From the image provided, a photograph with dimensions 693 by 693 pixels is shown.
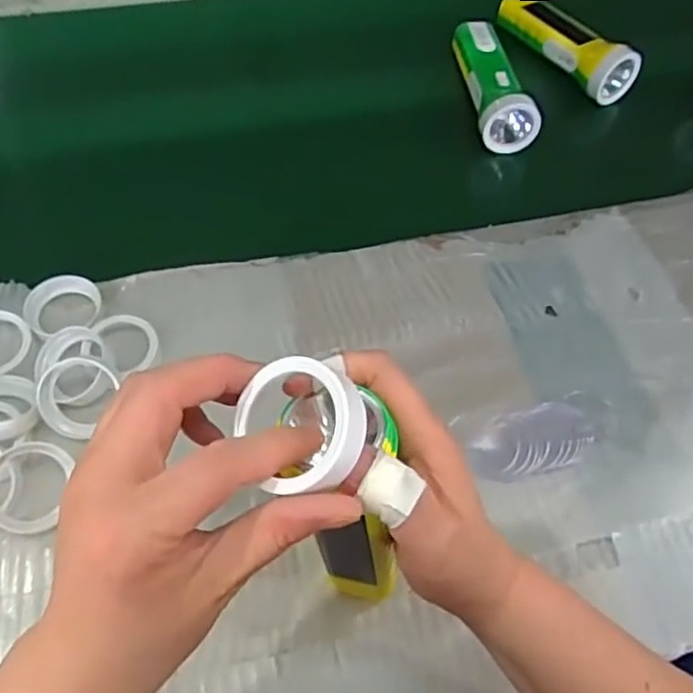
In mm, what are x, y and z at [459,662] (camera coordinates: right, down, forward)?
(65, 181, 363)

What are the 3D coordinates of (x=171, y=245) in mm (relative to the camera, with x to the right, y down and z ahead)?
(-194, -112, 706)

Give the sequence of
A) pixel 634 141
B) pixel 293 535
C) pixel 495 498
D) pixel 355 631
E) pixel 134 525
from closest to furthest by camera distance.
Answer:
pixel 134 525 → pixel 293 535 → pixel 355 631 → pixel 495 498 → pixel 634 141

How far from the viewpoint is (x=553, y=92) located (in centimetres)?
68.1

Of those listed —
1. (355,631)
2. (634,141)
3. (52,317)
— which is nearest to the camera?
(355,631)

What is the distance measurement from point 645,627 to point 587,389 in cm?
16.1

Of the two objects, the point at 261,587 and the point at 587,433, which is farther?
the point at 587,433

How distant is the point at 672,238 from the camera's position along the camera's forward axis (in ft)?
1.785

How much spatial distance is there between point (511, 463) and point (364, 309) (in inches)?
6.18

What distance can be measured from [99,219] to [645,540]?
592 mm

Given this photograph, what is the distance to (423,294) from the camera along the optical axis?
499 mm

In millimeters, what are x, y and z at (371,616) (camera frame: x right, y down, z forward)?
(14, 158, 373)

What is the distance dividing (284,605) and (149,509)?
0.192 meters

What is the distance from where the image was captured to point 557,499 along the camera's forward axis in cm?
42.0

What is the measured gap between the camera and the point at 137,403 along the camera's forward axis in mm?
228

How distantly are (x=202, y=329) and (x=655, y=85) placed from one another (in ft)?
1.740

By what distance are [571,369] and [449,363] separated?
0.304ft

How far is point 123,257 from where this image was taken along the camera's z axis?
2.266ft

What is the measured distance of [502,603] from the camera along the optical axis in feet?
0.928

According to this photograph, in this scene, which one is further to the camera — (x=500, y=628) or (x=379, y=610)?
(x=379, y=610)

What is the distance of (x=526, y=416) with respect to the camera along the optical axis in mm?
441

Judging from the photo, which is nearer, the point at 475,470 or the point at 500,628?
the point at 500,628

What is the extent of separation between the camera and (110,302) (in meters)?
0.477
